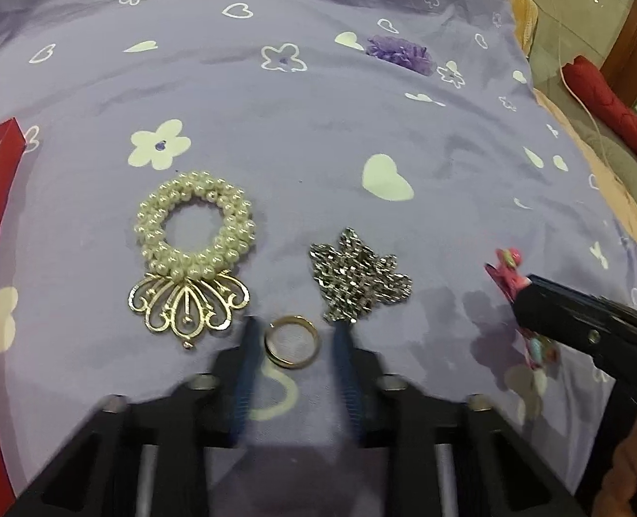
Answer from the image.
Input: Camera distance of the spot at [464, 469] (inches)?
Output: 2.1 inches
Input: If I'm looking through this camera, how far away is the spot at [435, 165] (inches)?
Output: 7.9 inches
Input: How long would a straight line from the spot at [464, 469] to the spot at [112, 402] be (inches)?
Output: 3.8 inches
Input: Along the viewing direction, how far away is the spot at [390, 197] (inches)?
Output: 6.9 inches
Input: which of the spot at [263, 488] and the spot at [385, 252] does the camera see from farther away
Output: the spot at [385, 252]
